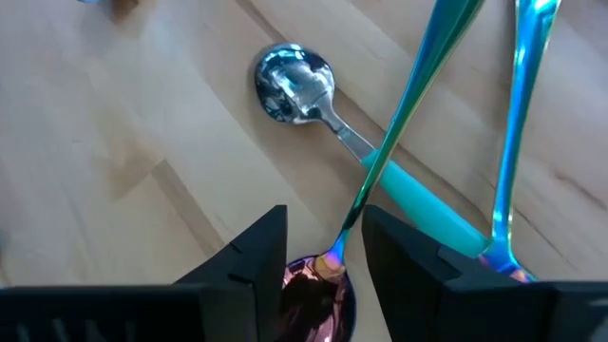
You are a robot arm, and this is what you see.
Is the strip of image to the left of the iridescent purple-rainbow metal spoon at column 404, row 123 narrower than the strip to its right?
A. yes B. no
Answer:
B
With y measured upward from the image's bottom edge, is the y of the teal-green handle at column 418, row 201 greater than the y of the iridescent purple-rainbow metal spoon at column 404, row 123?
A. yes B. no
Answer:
B
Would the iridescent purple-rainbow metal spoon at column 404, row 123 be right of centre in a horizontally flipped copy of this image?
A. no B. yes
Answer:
A
